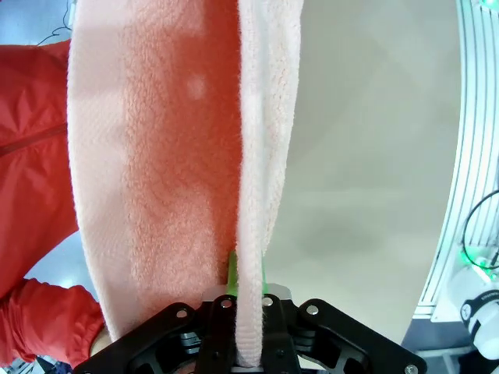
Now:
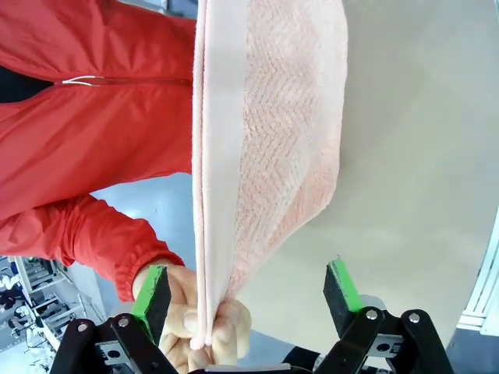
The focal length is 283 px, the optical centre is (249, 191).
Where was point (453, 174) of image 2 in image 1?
[402, 172]
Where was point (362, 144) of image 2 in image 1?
[298, 141]
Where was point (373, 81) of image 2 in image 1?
[311, 69]
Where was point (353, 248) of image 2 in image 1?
[292, 257]
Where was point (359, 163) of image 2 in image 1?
[294, 163]
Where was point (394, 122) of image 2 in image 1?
[336, 116]
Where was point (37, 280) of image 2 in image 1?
out of view
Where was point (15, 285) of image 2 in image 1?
out of view
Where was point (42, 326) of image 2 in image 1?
out of view
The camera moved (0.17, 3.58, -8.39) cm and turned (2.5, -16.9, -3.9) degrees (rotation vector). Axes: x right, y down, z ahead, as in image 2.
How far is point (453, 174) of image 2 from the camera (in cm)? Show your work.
In image 1: (402, 172)
Lens distortion: too large to triangulate
Depth by eye ≈ 41.7 cm
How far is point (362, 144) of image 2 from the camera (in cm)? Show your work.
In image 1: (298, 141)
Lens distortion: too large to triangulate
Depth by eye ≈ 49.7 cm
